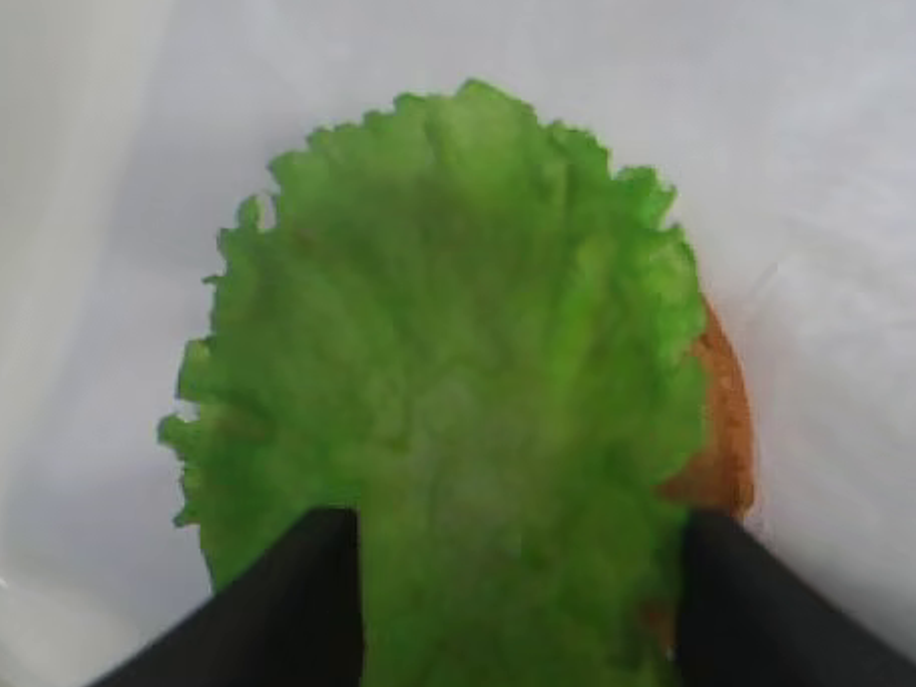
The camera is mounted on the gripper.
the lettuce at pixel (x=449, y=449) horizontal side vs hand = left
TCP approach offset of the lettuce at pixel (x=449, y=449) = 0.036 metres
